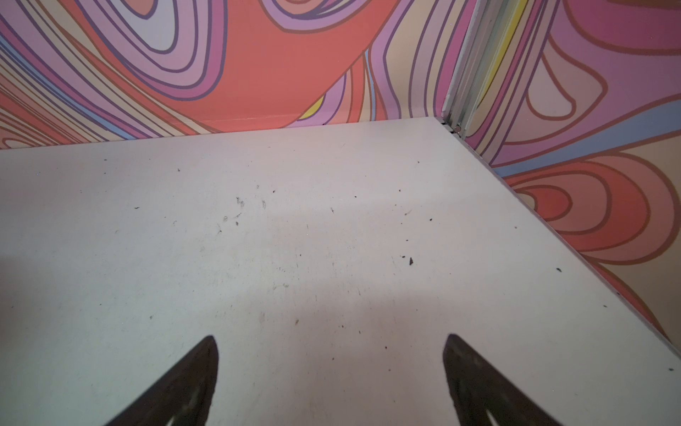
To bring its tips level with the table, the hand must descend 7 centimetres.
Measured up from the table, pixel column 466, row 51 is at 8 centimetres.
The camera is 18 centimetres above the table.
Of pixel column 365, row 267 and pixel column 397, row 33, pixel column 397, row 33 is higher.
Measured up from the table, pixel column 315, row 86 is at 4 centimetres.
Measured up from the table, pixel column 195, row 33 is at 11 centimetres.
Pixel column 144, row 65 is 8 centimetres above the table.
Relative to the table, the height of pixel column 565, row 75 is 9 centimetres.
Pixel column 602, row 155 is 4 centimetres above the table.
